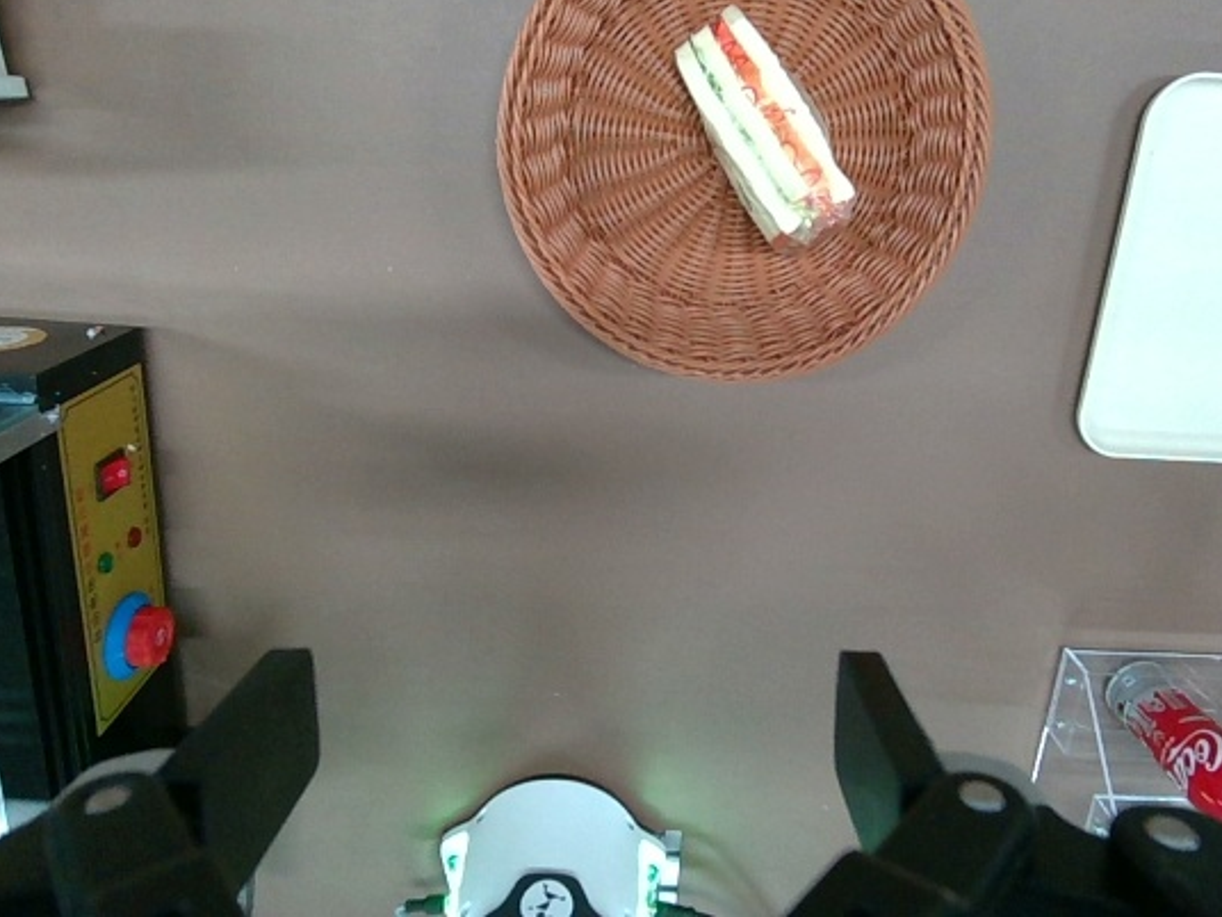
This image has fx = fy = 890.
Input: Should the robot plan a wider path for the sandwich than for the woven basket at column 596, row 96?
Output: no
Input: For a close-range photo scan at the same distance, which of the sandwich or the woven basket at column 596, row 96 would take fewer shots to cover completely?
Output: the sandwich
